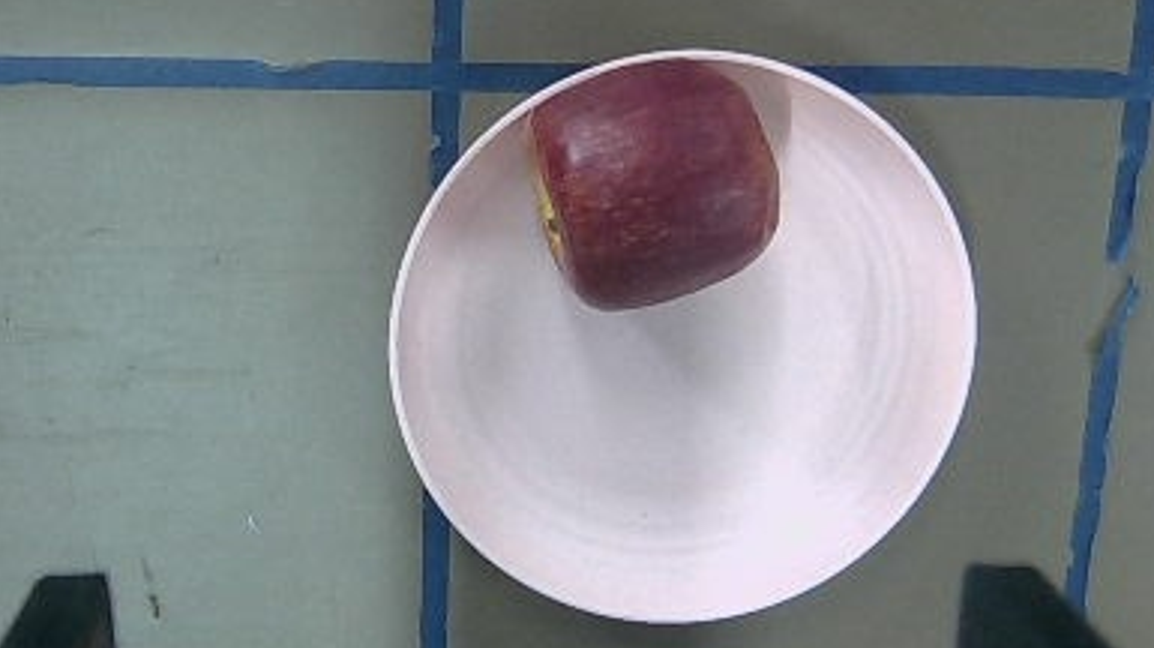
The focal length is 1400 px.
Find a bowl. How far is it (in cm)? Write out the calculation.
Pixel: (678, 463)
Edges: (391, 337), (975, 337)
Apparent span = 975 - 391 = 584 px
Actual span: about 19.7 cm
Depth = focal length * actual span / apparent span = 1400 * 19.7 / 584 = 47.2 cm
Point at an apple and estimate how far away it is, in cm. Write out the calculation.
Pixel: (657, 178)
Edges: (618, 70), (692, 292)
Apparent span = sqrt((692 - 618)^2 + (292 - 70)^2) = 234 px
Actual span: about 7.0 cm
Depth = focal length * actual span / apparent span = 1400 * 7.0 / 234 = 41.9 cm
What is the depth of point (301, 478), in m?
0.506
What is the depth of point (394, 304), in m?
0.460
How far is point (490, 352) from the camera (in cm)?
48.8
